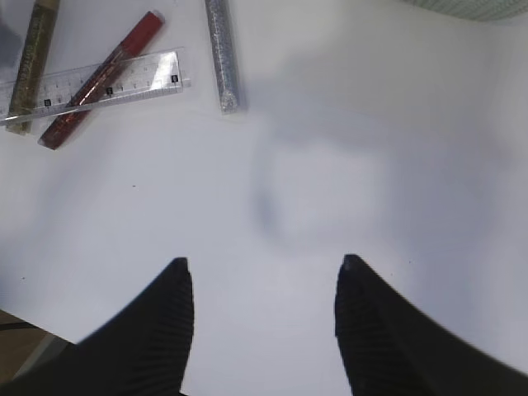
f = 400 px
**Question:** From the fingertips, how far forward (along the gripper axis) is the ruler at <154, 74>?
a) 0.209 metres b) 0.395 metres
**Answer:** a

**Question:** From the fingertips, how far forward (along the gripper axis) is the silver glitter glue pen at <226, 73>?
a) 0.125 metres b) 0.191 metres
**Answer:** b

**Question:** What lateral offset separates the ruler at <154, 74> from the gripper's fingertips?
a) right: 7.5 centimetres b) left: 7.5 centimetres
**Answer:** b

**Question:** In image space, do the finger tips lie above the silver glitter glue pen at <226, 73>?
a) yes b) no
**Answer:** b

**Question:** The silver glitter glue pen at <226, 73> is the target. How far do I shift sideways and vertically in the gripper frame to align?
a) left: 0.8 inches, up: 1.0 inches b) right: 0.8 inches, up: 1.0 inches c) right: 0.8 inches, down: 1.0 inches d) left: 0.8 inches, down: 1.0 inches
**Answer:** a

